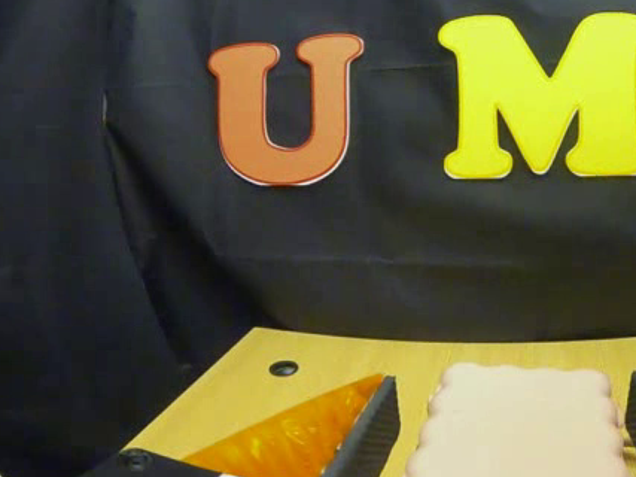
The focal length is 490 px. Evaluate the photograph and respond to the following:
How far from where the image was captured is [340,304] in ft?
2.910

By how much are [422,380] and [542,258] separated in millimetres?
302

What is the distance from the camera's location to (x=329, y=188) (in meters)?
0.829

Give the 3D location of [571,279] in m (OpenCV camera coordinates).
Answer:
(0.414, 0.088, 0.705)

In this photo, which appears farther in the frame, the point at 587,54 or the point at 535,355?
the point at 535,355

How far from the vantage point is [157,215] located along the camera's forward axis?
97.0 centimetres

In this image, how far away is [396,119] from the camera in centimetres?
74.6

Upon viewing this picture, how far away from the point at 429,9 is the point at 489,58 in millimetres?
138

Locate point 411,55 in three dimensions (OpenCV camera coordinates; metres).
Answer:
(0.137, -0.334, 0.707)

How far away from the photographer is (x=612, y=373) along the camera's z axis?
1.977ft

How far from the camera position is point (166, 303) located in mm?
1025

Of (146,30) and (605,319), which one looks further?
(146,30)

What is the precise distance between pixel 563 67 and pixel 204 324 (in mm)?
922

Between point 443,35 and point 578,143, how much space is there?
0.297 meters

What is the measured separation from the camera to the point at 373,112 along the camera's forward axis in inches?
29.89

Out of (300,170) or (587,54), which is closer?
(587,54)

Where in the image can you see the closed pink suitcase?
[519, 467]

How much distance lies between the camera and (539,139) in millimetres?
650
